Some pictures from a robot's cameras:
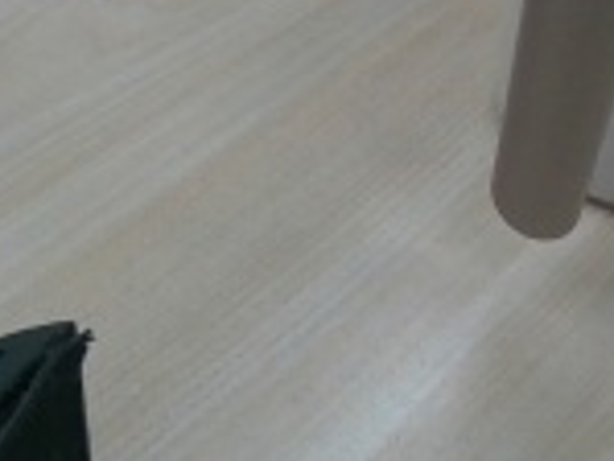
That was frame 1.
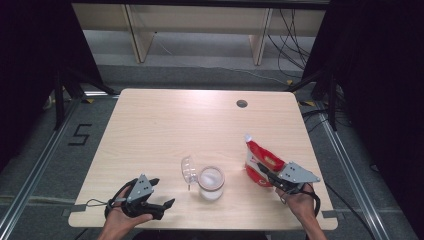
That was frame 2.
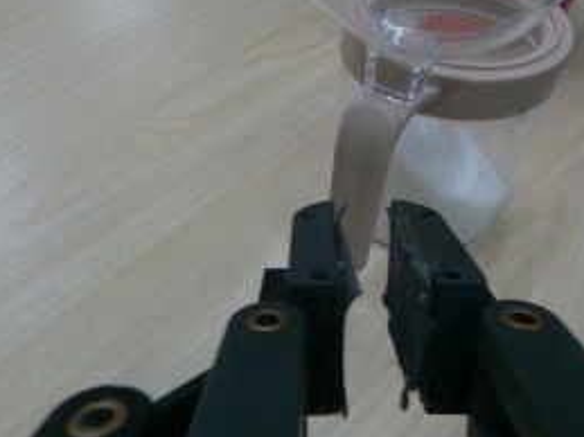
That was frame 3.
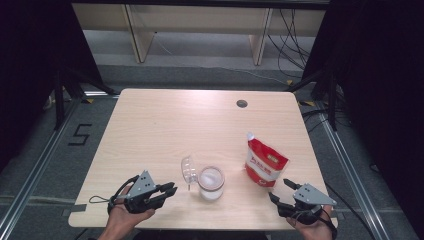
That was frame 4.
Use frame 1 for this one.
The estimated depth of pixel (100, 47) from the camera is 10 in.
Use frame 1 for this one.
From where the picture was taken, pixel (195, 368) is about 7 in away.
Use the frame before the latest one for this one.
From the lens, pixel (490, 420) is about 3 in away.
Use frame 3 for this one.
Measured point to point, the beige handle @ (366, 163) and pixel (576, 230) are 5 in apart.
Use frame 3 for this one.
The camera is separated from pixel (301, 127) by 11 in.
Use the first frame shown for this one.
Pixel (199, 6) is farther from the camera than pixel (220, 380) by 3 in.
